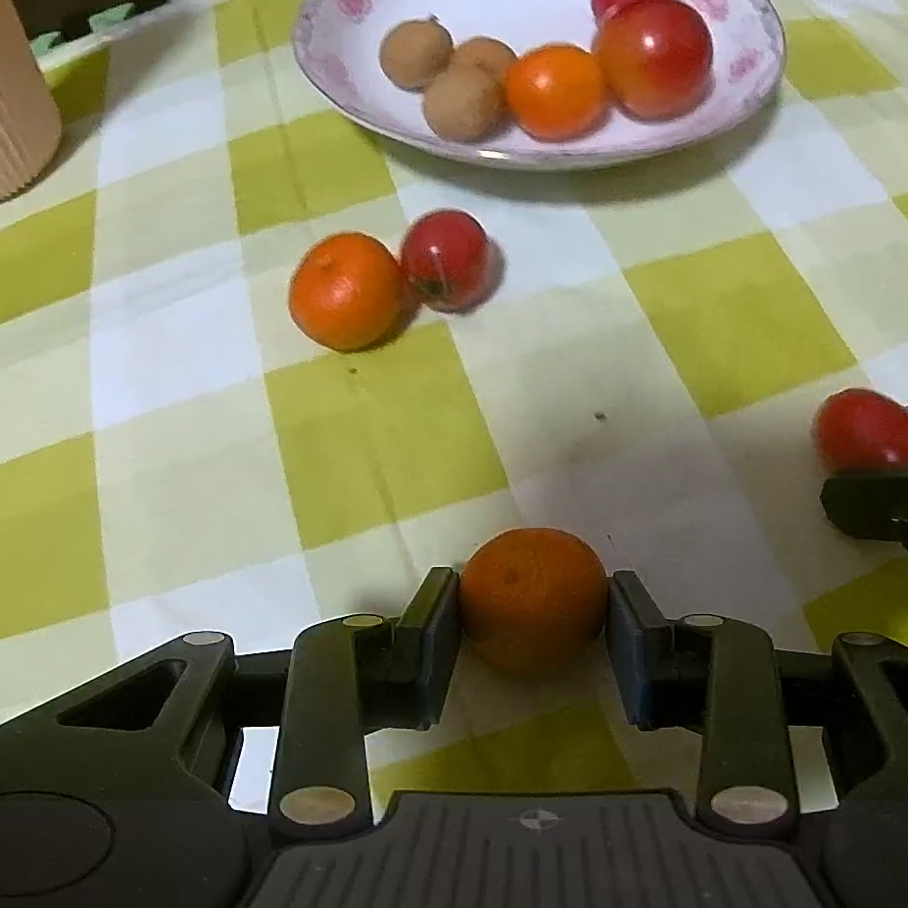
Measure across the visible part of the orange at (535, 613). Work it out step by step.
Real size ≈ 3.1 cm
Opposite edges: (531, 528), (538, 676)
Size in the image = √((538 - 531)² + (676 - 528)²) = 148 px
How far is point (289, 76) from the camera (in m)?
0.27
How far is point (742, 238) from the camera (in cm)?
22.8
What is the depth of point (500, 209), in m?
0.23
